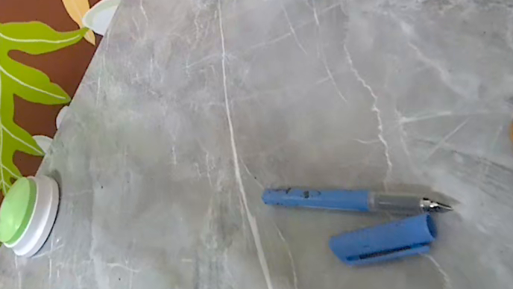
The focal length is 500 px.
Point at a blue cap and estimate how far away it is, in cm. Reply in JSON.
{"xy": [381, 243], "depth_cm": 26.7}
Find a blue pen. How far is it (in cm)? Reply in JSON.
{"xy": [331, 199], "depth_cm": 30.0}
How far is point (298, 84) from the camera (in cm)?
36.4
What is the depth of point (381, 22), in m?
0.330
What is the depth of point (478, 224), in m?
0.245
